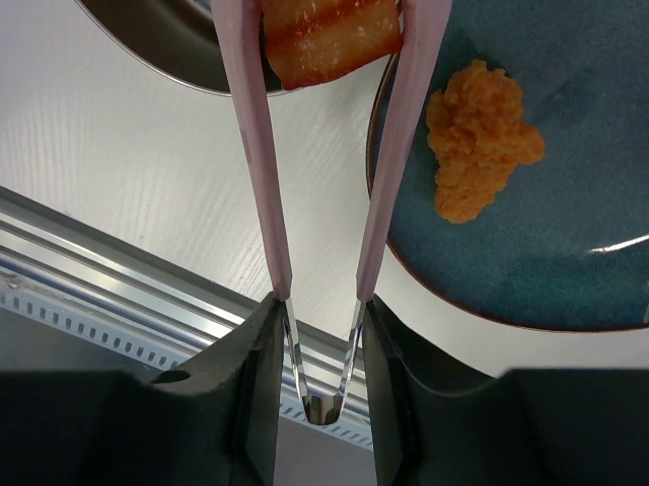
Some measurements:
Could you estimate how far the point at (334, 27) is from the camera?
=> The depth is 88 mm.
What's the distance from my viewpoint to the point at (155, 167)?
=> 223 mm or so.
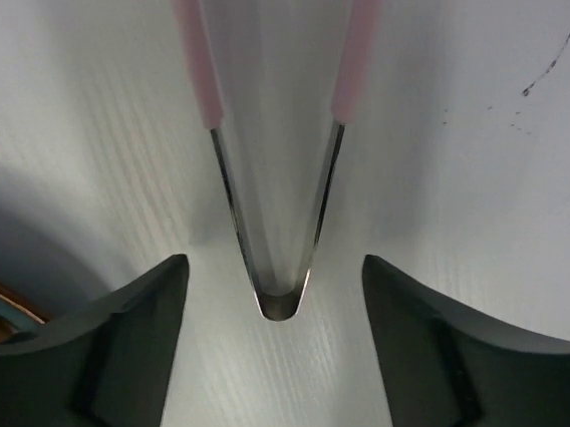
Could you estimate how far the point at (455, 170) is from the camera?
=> The depth is 146 mm.
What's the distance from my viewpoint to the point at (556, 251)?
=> 164 mm or so.
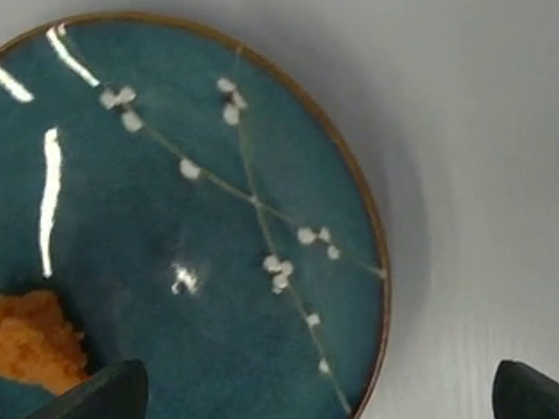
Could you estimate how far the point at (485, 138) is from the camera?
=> The depth is 269 mm.
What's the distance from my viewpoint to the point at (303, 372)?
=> 287 mm or so.
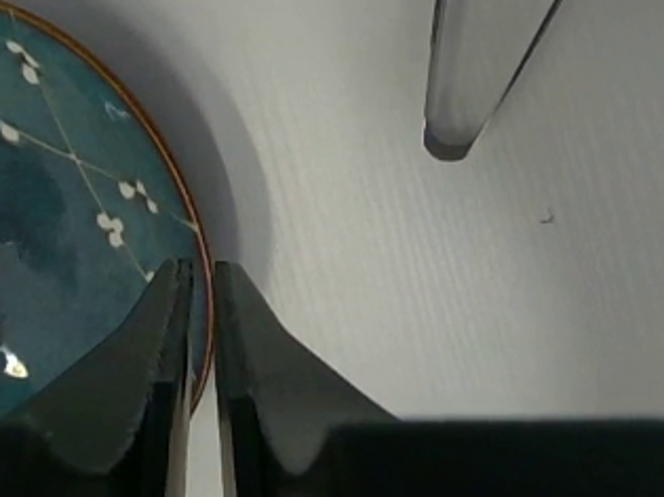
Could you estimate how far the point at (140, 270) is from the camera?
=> The depth is 313 mm.
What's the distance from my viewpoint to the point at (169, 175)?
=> 272 mm or so.
